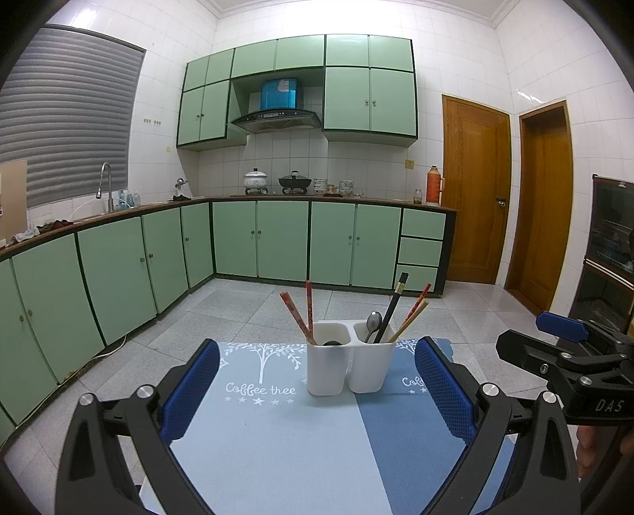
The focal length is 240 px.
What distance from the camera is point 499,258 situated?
223.9cm

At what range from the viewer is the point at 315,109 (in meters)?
2.09

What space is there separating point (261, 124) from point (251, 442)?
92.52 inches

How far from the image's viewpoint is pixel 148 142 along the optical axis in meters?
1.60

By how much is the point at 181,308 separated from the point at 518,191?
342.6cm

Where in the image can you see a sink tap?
(111,188)

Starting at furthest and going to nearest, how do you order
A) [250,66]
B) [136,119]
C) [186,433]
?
[250,66] > [136,119] > [186,433]

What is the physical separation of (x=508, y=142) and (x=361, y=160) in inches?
69.56

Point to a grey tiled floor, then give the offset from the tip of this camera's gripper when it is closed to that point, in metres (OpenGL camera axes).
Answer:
(237, 312), offset (-0.575, -0.275, -1.529)

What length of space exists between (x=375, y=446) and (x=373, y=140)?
2.27 m

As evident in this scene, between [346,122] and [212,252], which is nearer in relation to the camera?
[346,122]

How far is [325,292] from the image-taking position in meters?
2.06

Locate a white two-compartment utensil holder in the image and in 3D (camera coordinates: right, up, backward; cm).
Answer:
(349, 363), at (5.4, -16.2, -39.6)

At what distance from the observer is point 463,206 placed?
2150 mm

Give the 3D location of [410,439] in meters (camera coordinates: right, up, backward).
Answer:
(0.147, -0.270, -0.296)

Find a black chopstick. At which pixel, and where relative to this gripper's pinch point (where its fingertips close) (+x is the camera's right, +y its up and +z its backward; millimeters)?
(390, 312), offset (129, -42, -286)

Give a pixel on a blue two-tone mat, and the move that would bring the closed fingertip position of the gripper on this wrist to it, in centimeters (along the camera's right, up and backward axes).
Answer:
(277, 443), offset (-6.1, -22.6, -16.3)

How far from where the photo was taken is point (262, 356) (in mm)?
490

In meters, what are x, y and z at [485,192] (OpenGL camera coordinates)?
(1.784, 0.819, -2.050)

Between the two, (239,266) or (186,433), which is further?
(239,266)

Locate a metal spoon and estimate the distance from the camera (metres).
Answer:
(373,323), 0.423 metres

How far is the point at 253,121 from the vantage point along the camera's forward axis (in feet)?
5.96

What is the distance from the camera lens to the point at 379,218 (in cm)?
182.5
